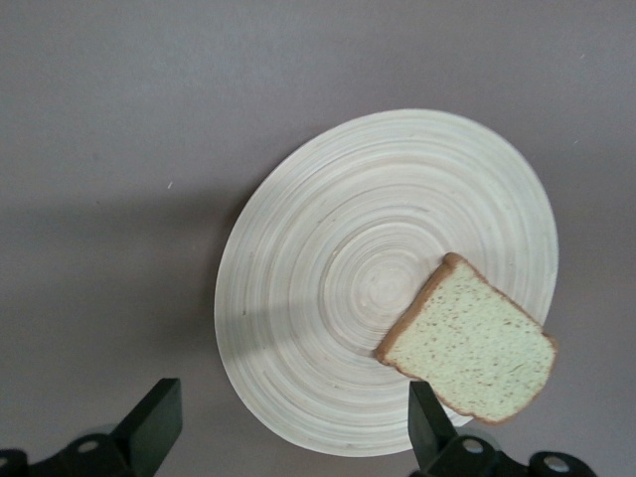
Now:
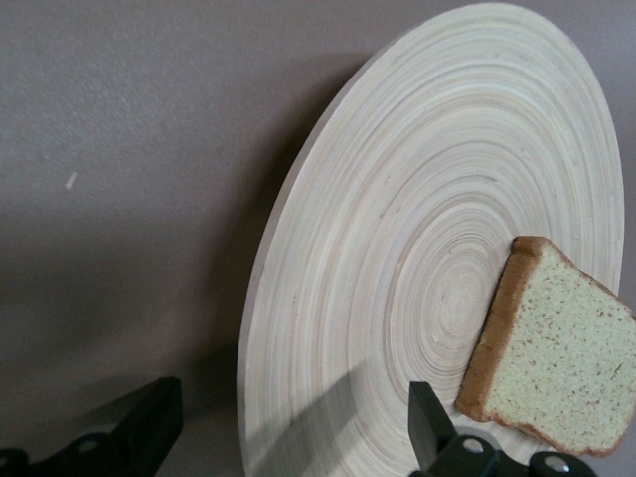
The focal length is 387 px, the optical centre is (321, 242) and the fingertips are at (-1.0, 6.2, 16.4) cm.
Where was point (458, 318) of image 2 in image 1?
[385, 296]
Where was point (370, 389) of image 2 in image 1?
[304, 318]
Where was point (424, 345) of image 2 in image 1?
[353, 305]
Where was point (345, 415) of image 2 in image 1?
[283, 325]
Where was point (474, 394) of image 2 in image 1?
[384, 346]
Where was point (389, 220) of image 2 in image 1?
[326, 224]
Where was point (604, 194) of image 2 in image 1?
[538, 234]
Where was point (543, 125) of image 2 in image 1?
[471, 178]
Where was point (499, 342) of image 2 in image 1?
[409, 318]
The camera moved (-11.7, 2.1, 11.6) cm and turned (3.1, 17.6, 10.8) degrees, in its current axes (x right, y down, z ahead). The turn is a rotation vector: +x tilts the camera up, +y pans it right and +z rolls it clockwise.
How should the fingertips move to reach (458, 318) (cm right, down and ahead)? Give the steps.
Same point in image 1: (385, 296)
Lens distortion: small
Without the rotation = (385, 296) rotated by (-3.1, -17.6, -10.8) degrees = (277, 315)
Parallax in x = 277 - 458 = -181 px
Pixels from centre = 277 - 321 = -44 px
Depth = (focal length * move right - pixels from centre * move ahead) / parallax = (387 * (-11.7) - (-44) * 11.6) / (-181) = (-4527.9 - (-510.4)) / (-181) = -4017.5 / (-181) = 22.2 cm
Right of the camera = (x - centre x) * depth / focal length = (458 - 321) * 22.2 / 387 = 7.9 cm
Down from the camera = (y - centre y) * depth / focal length = (318 - 242) * 22.2 / 387 = 4.4 cm
Offset = (right, down, depth) - fingertips = (7.9, 4.4, 22.2) - (-1.0, 6.2, 16.4) = (8.9, -1.8, 5.8) cm
Is that point where the fingertips would close? no
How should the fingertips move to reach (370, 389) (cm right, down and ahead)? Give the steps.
Same point in image 1: (304, 318)
Lens distortion: small
Without the rotation = (304, 318) rotated by (-3.1, -17.6, -10.8) degrees = (197, 359)
Parallax in x = 197 - 370 = -173 px
Pixels from centre = 197 - 321 = -124 px
Depth = (focal length * move right - pixels from centre * move ahead) / parallax = (387 * (-11.7) - (-124) * 11.6) / (-173) = (-4527.9 - (-1438.4)) / (-173) = -3089.5 / (-173) = 17.9 cm
Right of the camera = (x - centre x) * depth / focal length = (370 - 321) * 17.9 / 387 = 2.3 cm
Down from the camera = (y - centre y) * depth / focal length = (389 - 242) * 17.9 / 387 = 6.8 cm
Offset = (right, down, depth) - fingertips = (2.3, 6.8, 17.9) - (-1.0, 6.2, 16.4) = (3.3, 0.6, 1.5) cm
Is that point where the fingertips would close? maybe
